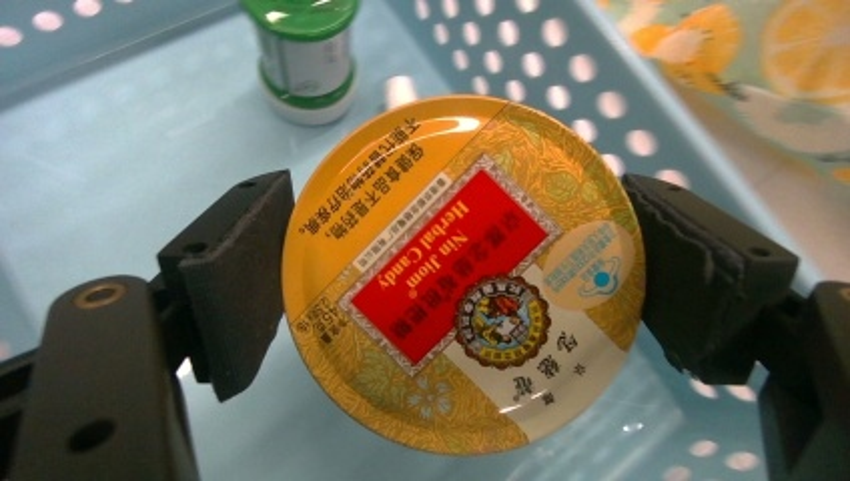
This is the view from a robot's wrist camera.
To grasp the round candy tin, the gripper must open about 2.6 inches.
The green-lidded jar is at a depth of 5.5 inches.
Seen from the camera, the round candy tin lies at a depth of 3.0 inches.
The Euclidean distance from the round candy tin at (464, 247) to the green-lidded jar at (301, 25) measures 4.2 inches.
